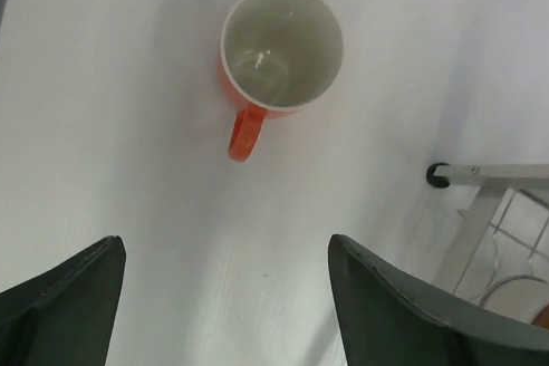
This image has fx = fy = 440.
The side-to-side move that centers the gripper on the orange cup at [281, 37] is 4.2 cm to the right.
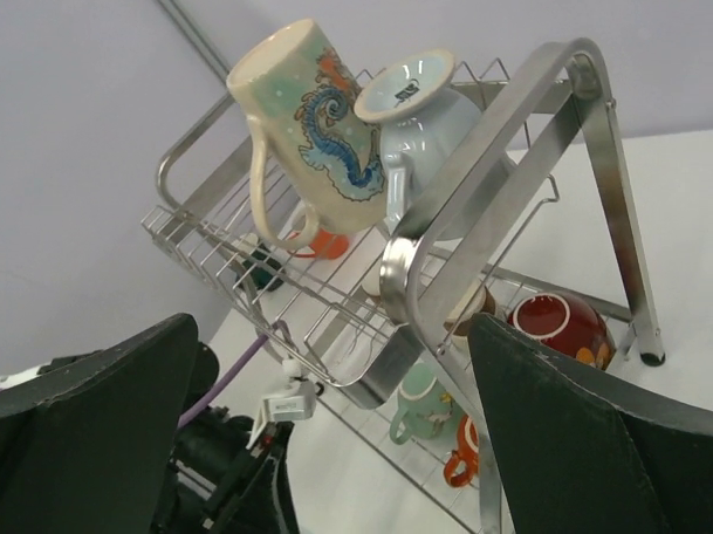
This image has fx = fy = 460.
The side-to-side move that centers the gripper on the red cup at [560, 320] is 22.1 cm to the right.
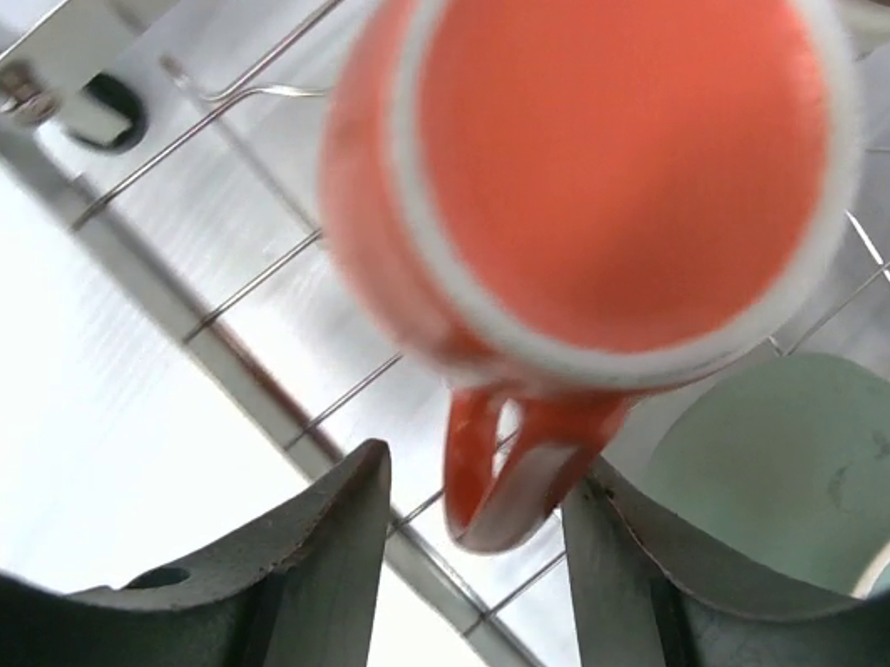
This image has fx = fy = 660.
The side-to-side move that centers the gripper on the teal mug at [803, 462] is 7.8 cm to the right.
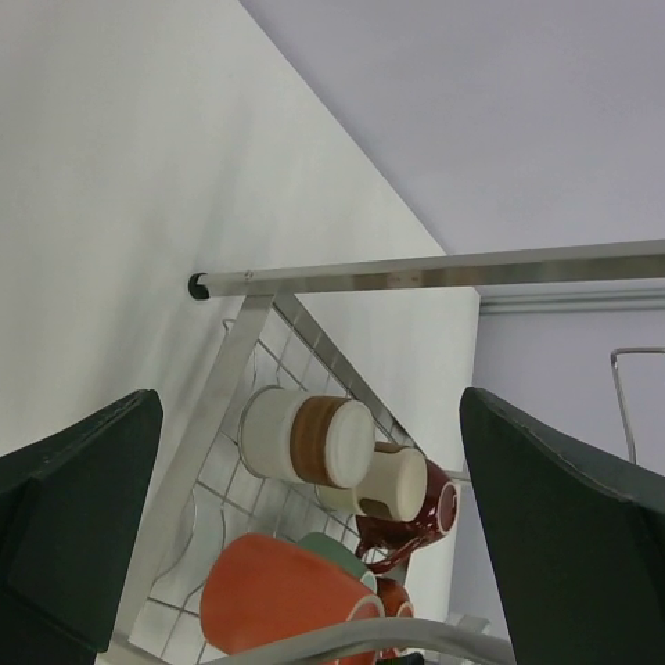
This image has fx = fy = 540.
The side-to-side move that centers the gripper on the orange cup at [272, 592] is 2.2 cm to the left.
